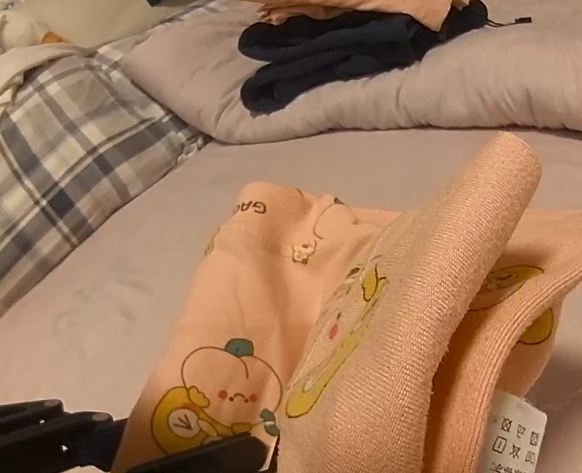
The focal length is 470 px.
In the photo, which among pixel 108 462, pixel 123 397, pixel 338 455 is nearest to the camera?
pixel 338 455

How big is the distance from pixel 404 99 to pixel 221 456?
0.419 meters

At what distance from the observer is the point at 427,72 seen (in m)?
0.449

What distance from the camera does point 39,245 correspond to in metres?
0.554

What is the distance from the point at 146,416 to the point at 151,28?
88.6cm

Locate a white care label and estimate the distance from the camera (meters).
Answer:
[513, 443], 0.091 meters

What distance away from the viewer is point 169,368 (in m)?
0.153

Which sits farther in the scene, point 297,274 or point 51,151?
point 51,151

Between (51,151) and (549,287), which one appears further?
(51,151)

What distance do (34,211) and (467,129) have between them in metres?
0.531

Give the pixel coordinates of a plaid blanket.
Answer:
(38, 178)

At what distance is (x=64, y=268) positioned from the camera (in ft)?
1.831

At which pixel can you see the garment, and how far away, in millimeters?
(393, 374), 65 millimeters

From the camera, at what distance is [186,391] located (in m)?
0.149

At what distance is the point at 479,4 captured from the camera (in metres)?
0.500

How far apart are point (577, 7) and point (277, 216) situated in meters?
0.628

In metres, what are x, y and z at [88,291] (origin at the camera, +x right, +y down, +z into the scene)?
(-0.219, 0.051, 0.466)

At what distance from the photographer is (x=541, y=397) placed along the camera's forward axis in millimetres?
180

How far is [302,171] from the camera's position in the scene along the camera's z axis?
19.28 inches

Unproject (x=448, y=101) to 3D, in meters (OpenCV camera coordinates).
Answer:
(0.152, -0.139, 0.434)
